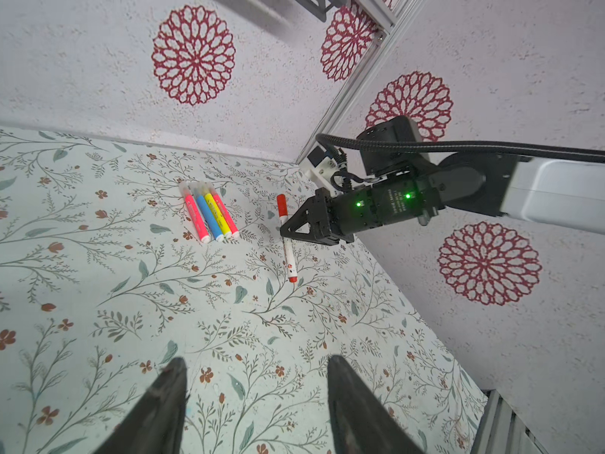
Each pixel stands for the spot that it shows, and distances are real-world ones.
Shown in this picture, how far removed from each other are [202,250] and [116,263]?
0.125 metres

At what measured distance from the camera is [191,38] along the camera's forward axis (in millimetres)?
443

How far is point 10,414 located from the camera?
17.2 cm

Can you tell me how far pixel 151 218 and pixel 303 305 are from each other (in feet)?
0.960

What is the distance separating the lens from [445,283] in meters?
0.685

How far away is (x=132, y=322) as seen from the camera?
270mm

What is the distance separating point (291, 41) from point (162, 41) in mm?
279

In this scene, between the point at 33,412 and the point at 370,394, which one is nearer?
the point at 370,394

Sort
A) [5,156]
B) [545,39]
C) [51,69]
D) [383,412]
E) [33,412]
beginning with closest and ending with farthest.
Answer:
1. [383,412]
2. [33,412]
3. [5,156]
4. [51,69]
5. [545,39]

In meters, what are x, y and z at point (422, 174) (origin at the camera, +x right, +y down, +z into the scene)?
(0.136, -0.057, 0.323)

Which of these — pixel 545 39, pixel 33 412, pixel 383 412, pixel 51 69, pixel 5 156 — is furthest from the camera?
pixel 545 39

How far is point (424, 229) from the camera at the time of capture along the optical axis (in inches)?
27.67

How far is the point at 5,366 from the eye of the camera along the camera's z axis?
0.606 ft

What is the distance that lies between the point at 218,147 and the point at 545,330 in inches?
31.16

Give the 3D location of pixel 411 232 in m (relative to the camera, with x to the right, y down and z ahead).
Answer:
(0.277, 0.013, 0.724)

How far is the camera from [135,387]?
0.238 m

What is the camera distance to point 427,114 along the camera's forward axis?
67.5cm

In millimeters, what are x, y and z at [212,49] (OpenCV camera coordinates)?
(-180, -331, 479)

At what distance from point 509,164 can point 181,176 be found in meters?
0.486

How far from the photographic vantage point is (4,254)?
0.748 ft

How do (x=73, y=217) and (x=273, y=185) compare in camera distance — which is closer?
(x=73, y=217)

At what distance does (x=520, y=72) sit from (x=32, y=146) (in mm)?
876

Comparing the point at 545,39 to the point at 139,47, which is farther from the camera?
the point at 545,39
